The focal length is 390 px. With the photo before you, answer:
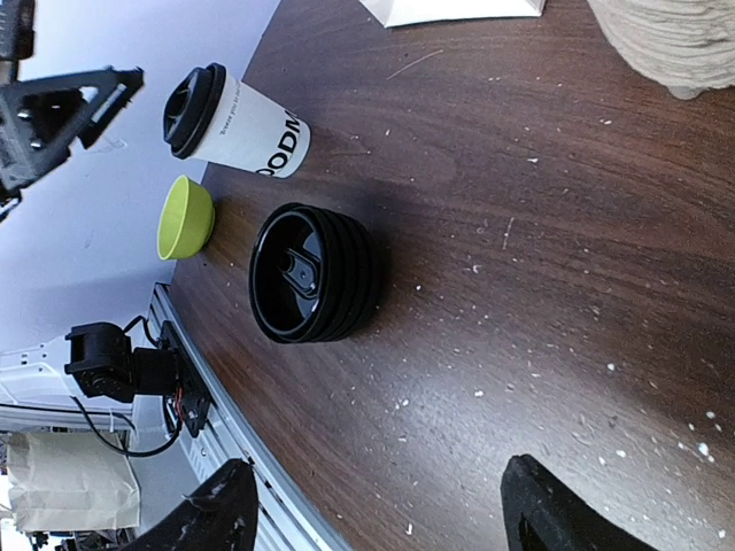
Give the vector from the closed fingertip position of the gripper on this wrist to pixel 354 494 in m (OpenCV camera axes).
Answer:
(-0.015, 0.100, 0.150)

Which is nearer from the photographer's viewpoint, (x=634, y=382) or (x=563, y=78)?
(x=634, y=382)

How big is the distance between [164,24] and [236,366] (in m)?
0.523

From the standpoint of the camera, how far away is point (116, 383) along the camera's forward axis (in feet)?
1.213

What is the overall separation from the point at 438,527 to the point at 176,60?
671 millimetres

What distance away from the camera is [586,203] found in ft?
0.574

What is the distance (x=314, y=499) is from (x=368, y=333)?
14.4 cm

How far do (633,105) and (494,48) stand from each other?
4.20 inches

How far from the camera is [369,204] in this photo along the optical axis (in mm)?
282

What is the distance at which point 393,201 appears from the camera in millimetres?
266

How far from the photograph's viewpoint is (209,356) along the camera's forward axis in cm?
42.2

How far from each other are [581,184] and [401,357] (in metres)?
0.146

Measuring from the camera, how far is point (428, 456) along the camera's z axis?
21.1 centimetres

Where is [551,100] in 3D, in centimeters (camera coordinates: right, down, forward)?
(10.3, -9.9, 19.4)

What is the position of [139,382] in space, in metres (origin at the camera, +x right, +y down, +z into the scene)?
(-0.288, 0.136, 0.408)

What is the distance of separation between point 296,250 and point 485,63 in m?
0.182

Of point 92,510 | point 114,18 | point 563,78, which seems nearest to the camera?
point 563,78

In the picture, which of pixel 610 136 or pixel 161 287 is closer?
pixel 610 136

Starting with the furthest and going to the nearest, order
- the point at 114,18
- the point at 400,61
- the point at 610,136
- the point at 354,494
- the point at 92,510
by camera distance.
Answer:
the point at 92,510
the point at 114,18
the point at 400,61
the point at 354,494
the point at 610,136

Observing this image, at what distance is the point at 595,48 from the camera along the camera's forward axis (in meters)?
0.176

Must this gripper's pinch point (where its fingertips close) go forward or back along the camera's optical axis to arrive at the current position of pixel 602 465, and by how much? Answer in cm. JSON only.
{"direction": "forward", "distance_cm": 5.3}

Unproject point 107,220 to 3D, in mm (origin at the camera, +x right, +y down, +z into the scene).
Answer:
(-429, -83, 524)

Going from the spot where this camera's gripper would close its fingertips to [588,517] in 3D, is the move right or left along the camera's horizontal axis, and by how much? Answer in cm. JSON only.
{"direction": "right", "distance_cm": 4.0}

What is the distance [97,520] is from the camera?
50.5 cm

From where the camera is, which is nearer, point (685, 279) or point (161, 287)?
point (685, 279)

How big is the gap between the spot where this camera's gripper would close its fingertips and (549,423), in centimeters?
11.6

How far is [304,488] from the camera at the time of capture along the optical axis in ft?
0.908
